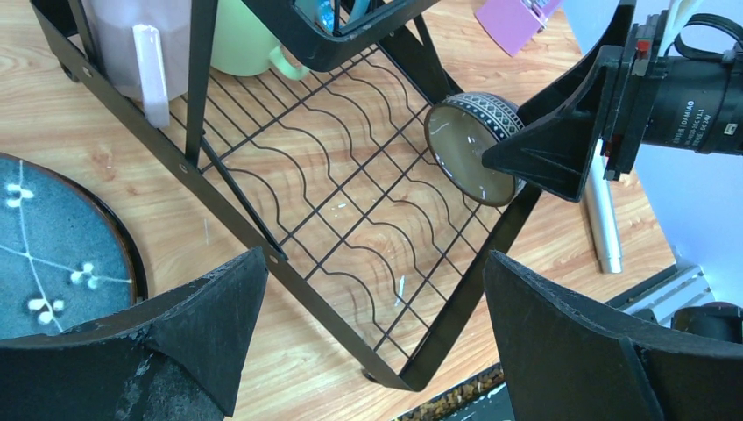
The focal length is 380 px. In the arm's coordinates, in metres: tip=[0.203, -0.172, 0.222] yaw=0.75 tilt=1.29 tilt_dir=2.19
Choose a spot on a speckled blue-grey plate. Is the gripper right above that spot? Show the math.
Speckled blue-grey plate: at (70, 275)
Going straight down, the gripper lands at: (270, 314)
Offset right in the picture ~ -0.137 m
Offset up in the picture ~ 0.011 m
Picture right, in the arm's axes = (cos(yaw), sin(yaw)) = (cos(0.75), sin(0.75)) = (0.732, 0.682)
Picture up, in the arm's axes = (-sin(yaw), cos(yaw)) = (-0.682, 0.732)
Move = offset right * picture right + offset up * picture up = -0.137 * (0.732, 0.682) + 0.011 * (-0.682, 0.732) = (-0.108, -0.085) m
Goal = tip + move = (0.203, -0.172) + (-0.108, -0.085) = (0.095, -0.257) m
Distance to move = sqrt((-0.108)**2 + (-0.085)**2) = 0.137 m
Lined up (within 0.02 m)? 0.137 >= 0.02, so no
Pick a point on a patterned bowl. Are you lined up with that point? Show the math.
Patterned bowl: at (473, 120)
Going straight down, the gripper lands at: (270, 314)
Offset right in the picture ~ 0.138 m
Offset up in the picture ~ 0.164 m
Picture right, in the arm's axes = (cos(yaw), sin(yaw)) = (cos(0.75), sin(0.75)) = (0.732, 0.682)
Picture up, in the arm's axes = (-sin(yaw), cos(yaw)) = (-0.682, 0.732)
Move = offset right * picture right + offset up * picture up = 0.138 * (0.732, 0.682) + 0.164 * (-0.682, 0.732) = (-0.011, 0.214) m
Goal = tip + move = (0.203, -0.172) + (-0.011, 0.214) = (0.192, 0.042) m
Distance to move = sqrt((-0.011)**2 + 0.214**2) = 0.214 m
Lined up (within 0.02 m)? 0.214 >= 0.02, so no
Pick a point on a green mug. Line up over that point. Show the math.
Green mug: at (246, 52)
Going straight down, the gripper lands at: (270, 314)
Offset right in the picture ~ -0.056 m
Offset up in the picture ~ 0.223 m
Picture right, in the arm's axes = (cos(yaw), sin(yaw)) = (cos(0.75), sin(0.75)) = (0.732, 0.682)
Picture up, in the arm's axes = (-sin(yaw), cos(yaw)) = (-0.682, 0.732)
Move = offset right * picture right + offset up * picture up = -0.056 * (0.732, 0.682) + 0.223 * (-0.682, 0.732) = (-0.193, 0.125) m
Goal = tip + move = (0.203, -0.172) + (-0.193, 0.125) = (0.010, -0.047) m
Distance to move = sqrt((-0.193)**2 + 0.125**2) = 0.230 m
Already lined up (within 0.02 m)? 0.230 >= 0.02, so no
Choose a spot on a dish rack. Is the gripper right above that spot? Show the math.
Dish rack: at (298, 155)
Going straight down, the gripper lands at: (270, 314)
Offset right in the picture ~ 0.011 m
Offset up in the picture ~ 0.158 m
Picture right, in the arm's axes = (cos(yaw), sin(yaw)) = (cos(0.75), sin(0.75)) = (0.732, 0.682)
Picture up, in the arm's axes = (-sin(yaw), cos(yaw)) = (-0.682, 0.732)
Move = offset right * picture right + offset up * picture up = 0.011 * (0.732, 0.682) + 0.158 * (-0.682, 0.732) = (-0.100, 0.123) m
Goal = tip + move = (0.203, -0.172) + (-0.100, 0.123) = (0.103, -0.049) m
Distance to move = sqrt((-0.100)**2 + 0.123**2) = 0.159 m
Lined up (within 0.02 m)? 0.159 >= 0.02, so no
